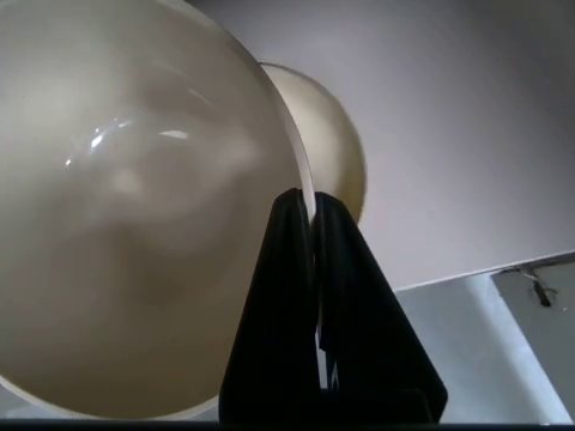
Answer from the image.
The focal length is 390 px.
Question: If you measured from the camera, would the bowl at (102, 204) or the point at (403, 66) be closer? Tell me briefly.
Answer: The bowl at (102, 204) is the nearer one.

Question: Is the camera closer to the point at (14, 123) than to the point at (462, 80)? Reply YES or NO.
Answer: YES

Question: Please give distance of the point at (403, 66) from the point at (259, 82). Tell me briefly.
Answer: Straight line: 14.3 centimeters.

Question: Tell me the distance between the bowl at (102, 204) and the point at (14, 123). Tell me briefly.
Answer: Close to 4.9 centimeters.

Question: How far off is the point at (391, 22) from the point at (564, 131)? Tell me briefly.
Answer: I get 11.6 centimeters.

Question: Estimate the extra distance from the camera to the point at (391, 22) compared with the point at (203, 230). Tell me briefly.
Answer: Looks like 5.2 centimeters.

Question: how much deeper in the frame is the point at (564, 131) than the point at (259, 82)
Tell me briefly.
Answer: Around 8.8 centimeters, I think.

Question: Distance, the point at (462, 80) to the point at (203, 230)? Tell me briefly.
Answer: That's roughly 17.3 centimeters.

